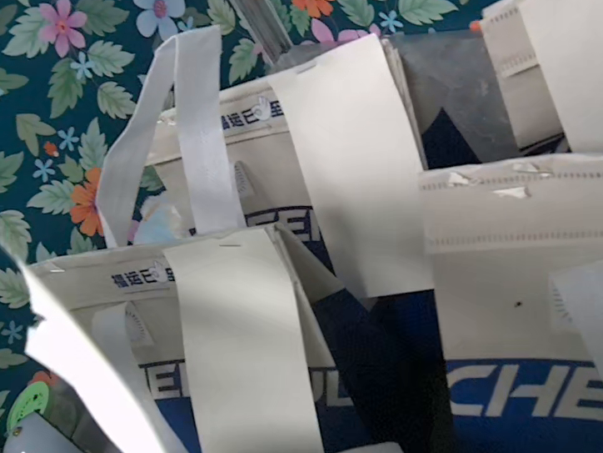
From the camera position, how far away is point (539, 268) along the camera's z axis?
0.781 ft

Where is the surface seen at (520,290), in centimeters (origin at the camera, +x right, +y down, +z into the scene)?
(8.7, 2.6, 24.7)

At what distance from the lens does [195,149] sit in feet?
0.998

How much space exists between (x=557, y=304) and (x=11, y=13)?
666 mm

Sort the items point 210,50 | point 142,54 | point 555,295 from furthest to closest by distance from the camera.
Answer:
1. point 142,54
2. point 210,50
3. point 555,295

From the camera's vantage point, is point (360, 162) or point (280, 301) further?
point (360, 162)

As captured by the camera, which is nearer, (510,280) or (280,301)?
(510,280)

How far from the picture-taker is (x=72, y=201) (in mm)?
745

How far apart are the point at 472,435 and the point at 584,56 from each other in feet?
0.564

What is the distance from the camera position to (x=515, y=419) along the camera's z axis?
27.5 centimetres

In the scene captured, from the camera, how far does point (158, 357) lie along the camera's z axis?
0.328 metres

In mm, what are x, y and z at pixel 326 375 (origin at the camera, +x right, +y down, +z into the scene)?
(12, 73, 296)

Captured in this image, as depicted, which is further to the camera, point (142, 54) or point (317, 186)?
point (142, 54)

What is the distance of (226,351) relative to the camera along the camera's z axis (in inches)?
11.22

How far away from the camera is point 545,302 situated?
0.803 feet

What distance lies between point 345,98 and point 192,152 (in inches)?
3.38

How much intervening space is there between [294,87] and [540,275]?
0.522 ft

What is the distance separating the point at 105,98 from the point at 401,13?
41.4 cm

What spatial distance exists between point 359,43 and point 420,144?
0.059 meters

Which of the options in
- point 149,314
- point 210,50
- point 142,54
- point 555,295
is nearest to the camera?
point 555,295

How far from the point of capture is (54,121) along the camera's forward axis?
2.326ft

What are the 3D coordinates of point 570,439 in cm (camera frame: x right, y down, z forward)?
(11.7, 9.0, 27.0)

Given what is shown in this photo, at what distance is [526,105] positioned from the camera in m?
0.312
